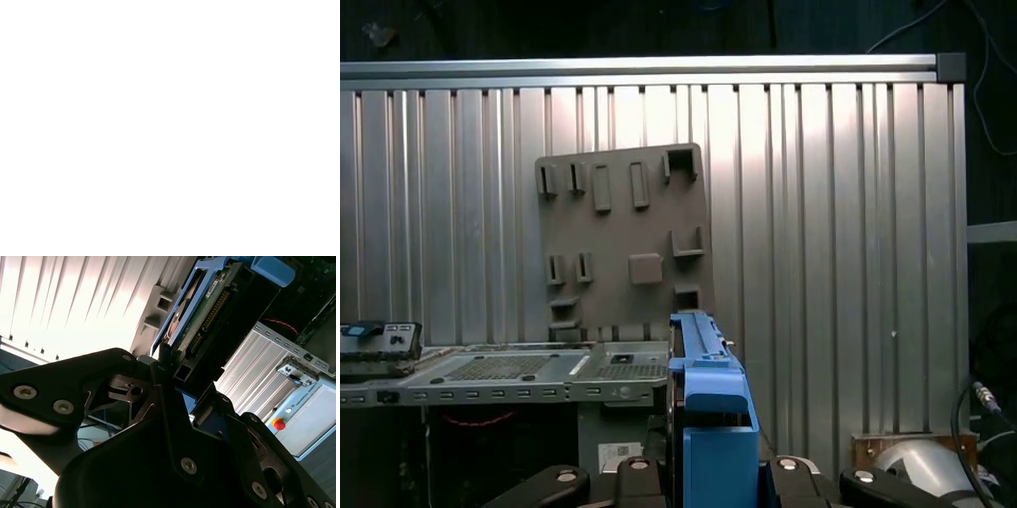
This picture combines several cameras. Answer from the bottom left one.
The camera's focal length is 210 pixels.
Input: Estimate the camera's range to point column 253, row 417.
a) 232 mm
b) 122 mm
c) 442 mm
d) 64 mm
Output: b
Input: What's the distance from my viewpoint to the disk @ column 207, row 311?
a) 59 mm
b) 115 mm
c) 30 mm
Output: b
Input: What's the distance between point column 296, row 435 and point column 189, row 266?
a) 189 mm
b) 592 mm
c) 107 mm
d) 335 mm
Output: b
Input: What's the spatial distance between point column 94, row 440 and the disk @ column 207, row 311?
a) 1716 mm
b) 3253 mm
c) 6165 mm
d) 905 mm
Output: a
Input: Looking at this photo, what's the depth of point column 9, row 381?
a) 35 mm
b) 69 mm
c) 136 mm
d) 267 mm
Output: b
Input: What distance separates point column 330, row 339 from the camera?
a) 455 mm
b) 236 mm
Output: a
Input: Find out if point column 189, row 266 is farther than 200 mm from the camera
a) Yes
b) No
Output: a
